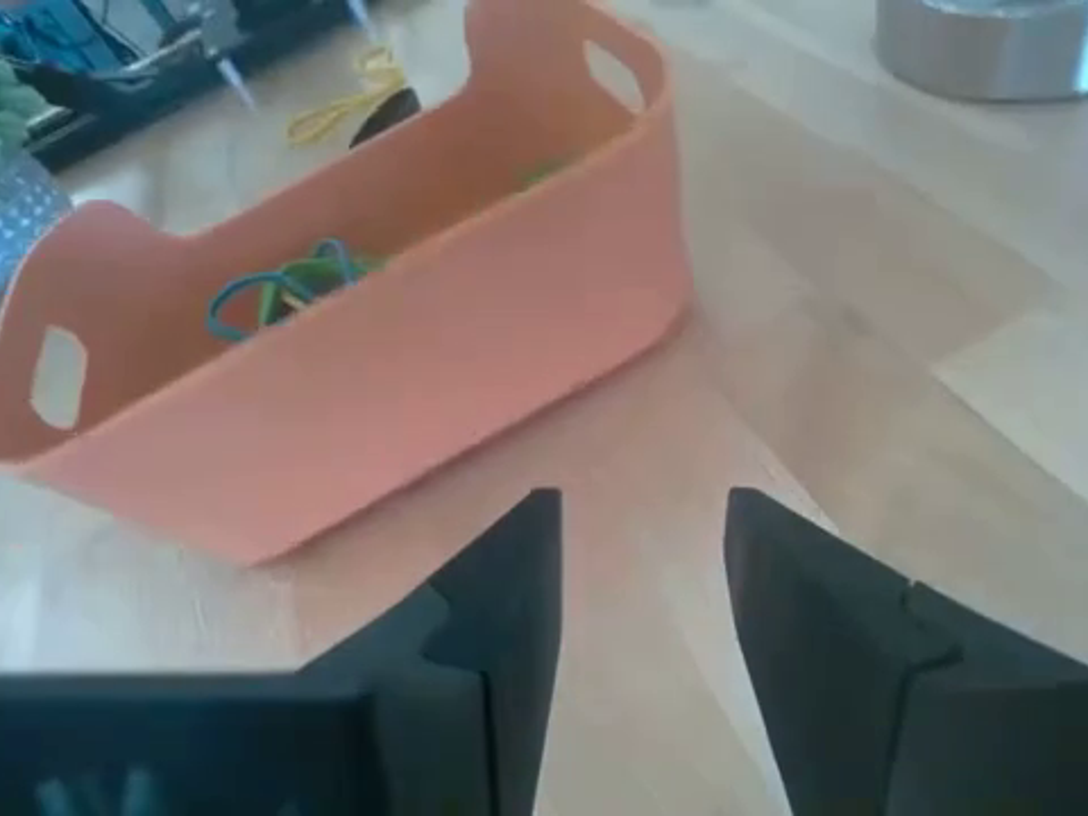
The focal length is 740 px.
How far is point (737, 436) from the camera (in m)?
0.21
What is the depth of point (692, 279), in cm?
25.7
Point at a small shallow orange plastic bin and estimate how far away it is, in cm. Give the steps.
Position in the image: (234, 443)
Opposite edges: (13, 468), (671, 121)
Apparent span = sqrt((671 - 13)^2 + (468 - 121)^2) = 744 px
Real span: about 17.5 cm
Depth = focal length * real span / apparent span = 740 * 17.5 / 744 = 17.4 cm
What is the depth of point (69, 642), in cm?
24.0
